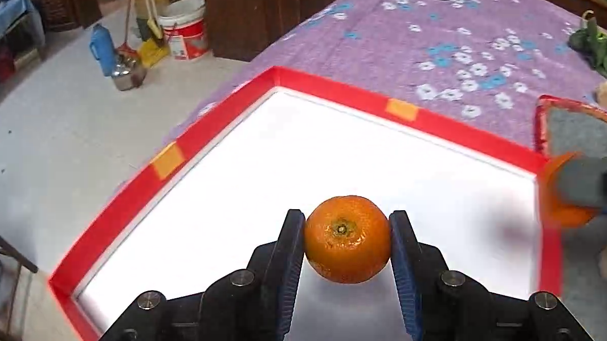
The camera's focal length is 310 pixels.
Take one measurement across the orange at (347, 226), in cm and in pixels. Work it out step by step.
Actual size ~ 3.3 cm
Edge pixels: (347, 195), (347, 284)
Size in the image = 284 - 195 = 89 px
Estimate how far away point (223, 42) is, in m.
1.699
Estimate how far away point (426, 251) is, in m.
0.090
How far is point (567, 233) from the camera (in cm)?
19.1
